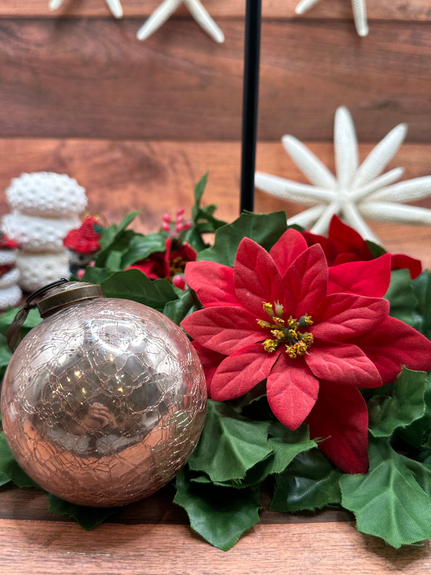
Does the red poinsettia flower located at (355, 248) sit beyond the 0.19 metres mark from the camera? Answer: yes
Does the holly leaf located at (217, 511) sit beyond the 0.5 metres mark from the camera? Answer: no
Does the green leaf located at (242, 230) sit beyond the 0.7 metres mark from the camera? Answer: no
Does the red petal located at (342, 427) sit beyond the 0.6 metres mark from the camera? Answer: no
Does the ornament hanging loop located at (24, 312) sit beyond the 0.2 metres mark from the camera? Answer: yes
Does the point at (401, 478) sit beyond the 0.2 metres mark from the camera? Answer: yes
